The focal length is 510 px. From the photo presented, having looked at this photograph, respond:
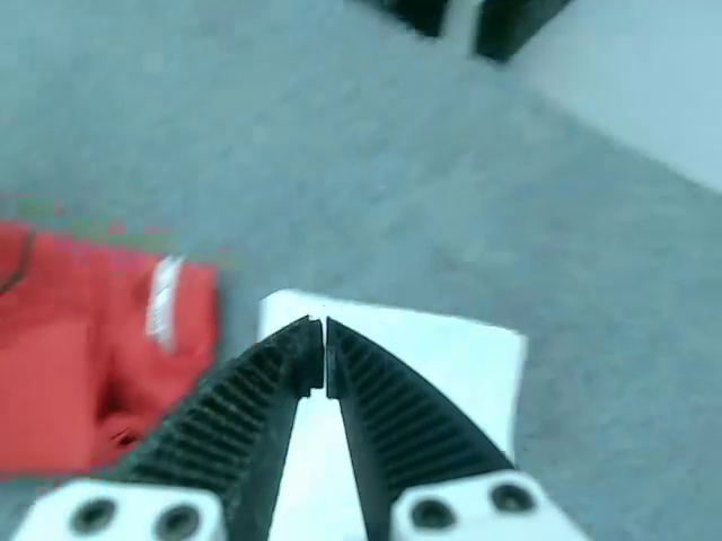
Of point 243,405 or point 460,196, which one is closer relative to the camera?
point 243,405

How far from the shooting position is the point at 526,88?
428 millimetres

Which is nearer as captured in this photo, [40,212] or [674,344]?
[40,212]

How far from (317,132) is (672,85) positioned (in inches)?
20.82

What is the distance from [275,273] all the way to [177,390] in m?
0.090

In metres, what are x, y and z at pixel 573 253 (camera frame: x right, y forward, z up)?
(0.172, 0.404, 0.008)

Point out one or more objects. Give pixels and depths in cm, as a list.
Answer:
- white shirt (451, 373): 33.8 cm

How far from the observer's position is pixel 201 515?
7.3cm

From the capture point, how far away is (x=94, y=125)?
1.030 feet

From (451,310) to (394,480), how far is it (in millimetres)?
283

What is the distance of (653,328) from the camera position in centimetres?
41.1

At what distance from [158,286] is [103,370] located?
54 millimetres

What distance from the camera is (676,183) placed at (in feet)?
1.497

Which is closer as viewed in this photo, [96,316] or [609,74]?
[96,316]

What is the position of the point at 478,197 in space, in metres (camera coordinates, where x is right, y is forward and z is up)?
(0.094, 0.390, 0.050)

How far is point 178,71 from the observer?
33.8 centimetres

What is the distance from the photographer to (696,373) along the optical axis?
414 mm

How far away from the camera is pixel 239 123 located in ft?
1.129
